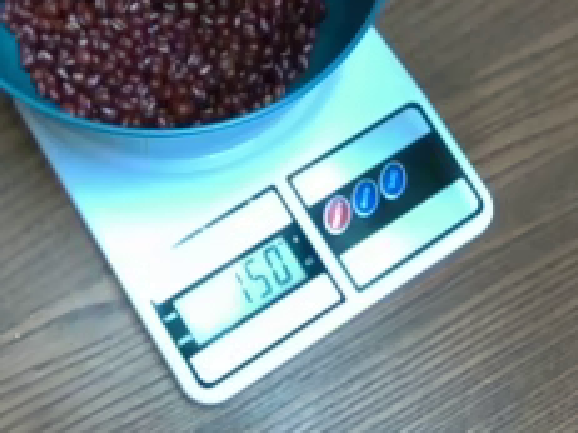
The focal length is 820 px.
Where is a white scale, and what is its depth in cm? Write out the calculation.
Pixel: (261, 231)
Opposite edges: (111, 261), (411, 81)
Size in pixels = √((411 - 111)² + (261 - 81)²) = 350 px
True size ≈ 15.0 cm
Distance from the camera = focal length × true size / size in pixels = 820 × 15.0 / 350 = 35.1 cm
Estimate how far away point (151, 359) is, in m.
0.33
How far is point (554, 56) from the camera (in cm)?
38.8
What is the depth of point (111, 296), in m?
0.34
